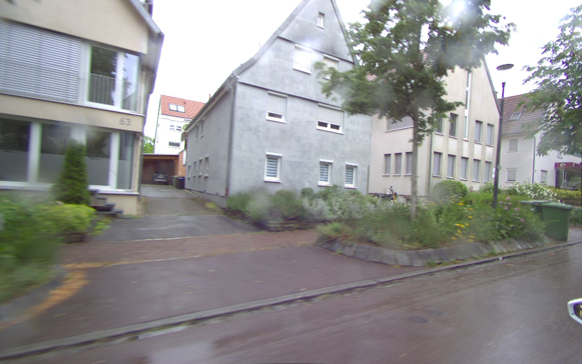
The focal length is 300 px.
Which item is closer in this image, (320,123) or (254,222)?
(254,222)

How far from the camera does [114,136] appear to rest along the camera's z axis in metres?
10.5

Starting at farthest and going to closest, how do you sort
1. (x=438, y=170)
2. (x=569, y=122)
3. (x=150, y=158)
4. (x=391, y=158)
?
(x=150, y=158), (x=391, y=158), (x=438, y=170), (x=569, y=122)

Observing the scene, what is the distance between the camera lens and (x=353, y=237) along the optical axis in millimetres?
6243

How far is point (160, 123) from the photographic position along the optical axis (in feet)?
130

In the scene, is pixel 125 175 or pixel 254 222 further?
pixel 125 175

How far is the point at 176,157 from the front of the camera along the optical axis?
33.4 metres

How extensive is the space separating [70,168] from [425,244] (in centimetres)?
1002

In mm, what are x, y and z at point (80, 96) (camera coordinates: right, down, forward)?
(-7118, -2803, 9989)

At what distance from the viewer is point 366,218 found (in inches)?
263

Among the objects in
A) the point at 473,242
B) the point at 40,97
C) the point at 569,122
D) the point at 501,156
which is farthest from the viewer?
the point at 501,156

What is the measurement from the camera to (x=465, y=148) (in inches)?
850

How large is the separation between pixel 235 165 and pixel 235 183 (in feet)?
2.38

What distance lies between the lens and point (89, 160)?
10208mm

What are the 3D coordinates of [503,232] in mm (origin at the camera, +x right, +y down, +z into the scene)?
(5453, 1207, 7742)

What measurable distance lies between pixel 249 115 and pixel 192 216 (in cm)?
485

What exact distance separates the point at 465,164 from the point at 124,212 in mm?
21778

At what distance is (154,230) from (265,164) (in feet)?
21.2

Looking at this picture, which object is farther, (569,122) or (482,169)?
(482,169)

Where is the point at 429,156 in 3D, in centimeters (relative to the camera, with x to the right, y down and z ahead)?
(896, -178, 1961)

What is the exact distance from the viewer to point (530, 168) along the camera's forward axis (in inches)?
1034

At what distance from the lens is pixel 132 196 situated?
35.1 feet

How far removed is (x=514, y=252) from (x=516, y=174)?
81.5 feet
